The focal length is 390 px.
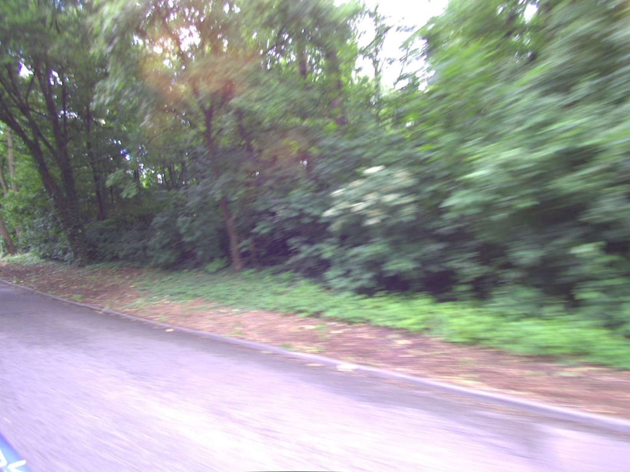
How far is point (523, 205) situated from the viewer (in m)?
5.21

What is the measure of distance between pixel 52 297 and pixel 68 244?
185 inches

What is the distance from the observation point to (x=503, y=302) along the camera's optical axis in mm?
5740

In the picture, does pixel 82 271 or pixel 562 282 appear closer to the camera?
pixel 562 282

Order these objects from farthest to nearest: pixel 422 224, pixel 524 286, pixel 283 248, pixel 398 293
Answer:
pixel 283 248
pixel 398 293
pixel 422 224
pixel 524 286

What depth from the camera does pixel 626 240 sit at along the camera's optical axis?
4814 millimetres

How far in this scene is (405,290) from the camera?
22.7 feet

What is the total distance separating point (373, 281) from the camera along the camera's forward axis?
6487 mm

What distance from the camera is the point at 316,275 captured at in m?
8.47

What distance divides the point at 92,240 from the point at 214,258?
600 centimetres

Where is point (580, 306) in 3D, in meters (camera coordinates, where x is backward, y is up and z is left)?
(-4.80, -0.81, -3.13)

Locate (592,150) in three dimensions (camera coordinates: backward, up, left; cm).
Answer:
(-474, 97, -323)

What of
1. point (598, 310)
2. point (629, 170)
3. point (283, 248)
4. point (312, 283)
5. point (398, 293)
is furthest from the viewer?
point (283, 248)

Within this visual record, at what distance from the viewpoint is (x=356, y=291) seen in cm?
678

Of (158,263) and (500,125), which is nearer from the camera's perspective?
(500,125)

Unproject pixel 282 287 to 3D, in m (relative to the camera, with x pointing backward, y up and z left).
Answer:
(-7.77, -0.99, 0.66)

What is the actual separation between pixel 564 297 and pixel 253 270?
6054mm

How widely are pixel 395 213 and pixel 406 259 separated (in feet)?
2.39

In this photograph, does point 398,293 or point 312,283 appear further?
point 312,283

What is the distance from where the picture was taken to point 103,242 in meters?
15.4

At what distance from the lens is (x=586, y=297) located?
531 centimetres

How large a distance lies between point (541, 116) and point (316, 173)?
16.3 ft

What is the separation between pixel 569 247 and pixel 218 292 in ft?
20.0
